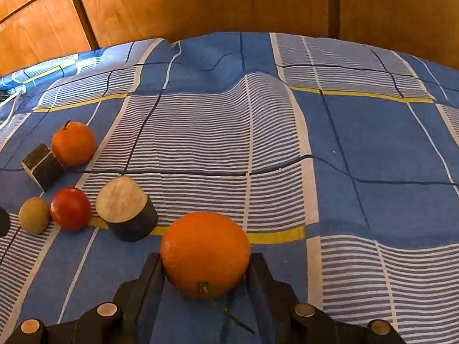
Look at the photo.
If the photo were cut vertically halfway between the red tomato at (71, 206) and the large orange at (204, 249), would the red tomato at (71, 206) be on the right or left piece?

left

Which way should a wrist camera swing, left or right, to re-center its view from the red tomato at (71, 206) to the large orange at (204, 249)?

right

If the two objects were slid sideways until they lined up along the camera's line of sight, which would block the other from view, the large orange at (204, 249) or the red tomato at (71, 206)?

the large orange

